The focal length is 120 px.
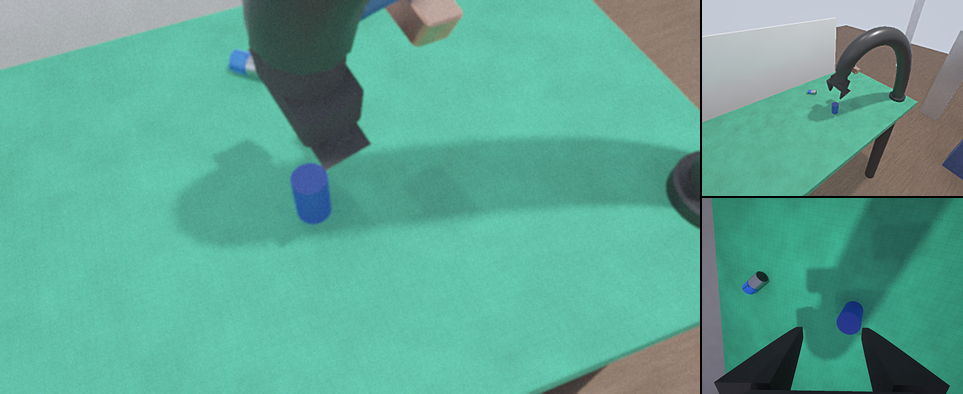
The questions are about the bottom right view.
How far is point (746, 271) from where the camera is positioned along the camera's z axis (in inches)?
10.69

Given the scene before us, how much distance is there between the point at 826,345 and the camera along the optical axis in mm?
260

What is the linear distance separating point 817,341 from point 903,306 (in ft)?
0.585

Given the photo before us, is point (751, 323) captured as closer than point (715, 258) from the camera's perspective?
Yes

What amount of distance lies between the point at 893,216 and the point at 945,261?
0.308 feet

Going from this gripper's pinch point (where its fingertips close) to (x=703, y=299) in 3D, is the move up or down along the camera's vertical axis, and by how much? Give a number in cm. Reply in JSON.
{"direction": "up", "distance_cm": 2.5}

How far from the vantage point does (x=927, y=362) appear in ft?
0.684

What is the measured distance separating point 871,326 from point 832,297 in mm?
86

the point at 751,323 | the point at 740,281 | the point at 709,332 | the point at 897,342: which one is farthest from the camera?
the point at 709,332

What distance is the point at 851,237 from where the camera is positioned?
19.4 centimetres

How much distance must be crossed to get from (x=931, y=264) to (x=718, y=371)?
2.859 ft

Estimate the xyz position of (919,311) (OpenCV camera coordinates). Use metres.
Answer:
(0.135, 0.024, 0.193)

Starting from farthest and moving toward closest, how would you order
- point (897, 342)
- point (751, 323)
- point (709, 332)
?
1. point (709, 332)
2. point (751, 323)
3. point (897, 342)

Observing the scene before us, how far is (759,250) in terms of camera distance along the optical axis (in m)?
0.249

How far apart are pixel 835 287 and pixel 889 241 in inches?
4.24

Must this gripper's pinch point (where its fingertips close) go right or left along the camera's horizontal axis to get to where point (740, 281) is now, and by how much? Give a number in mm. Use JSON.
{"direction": "left", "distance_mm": 211}

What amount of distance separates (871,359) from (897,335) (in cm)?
14.3

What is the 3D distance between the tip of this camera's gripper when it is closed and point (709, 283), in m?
0.545

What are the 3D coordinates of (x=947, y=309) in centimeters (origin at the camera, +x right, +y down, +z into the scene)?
(16.8, 1.9, 18.1)

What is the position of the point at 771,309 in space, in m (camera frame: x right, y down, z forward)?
(-0.136, 0.030, 0.278)

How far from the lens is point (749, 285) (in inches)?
9.67

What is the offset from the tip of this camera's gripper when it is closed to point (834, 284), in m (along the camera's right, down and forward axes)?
(0.004, -0.058, 0.094)

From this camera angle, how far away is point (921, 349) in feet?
0.677

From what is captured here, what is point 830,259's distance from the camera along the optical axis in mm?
213

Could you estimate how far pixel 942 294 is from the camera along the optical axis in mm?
179

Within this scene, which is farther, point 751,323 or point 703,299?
point 703,299
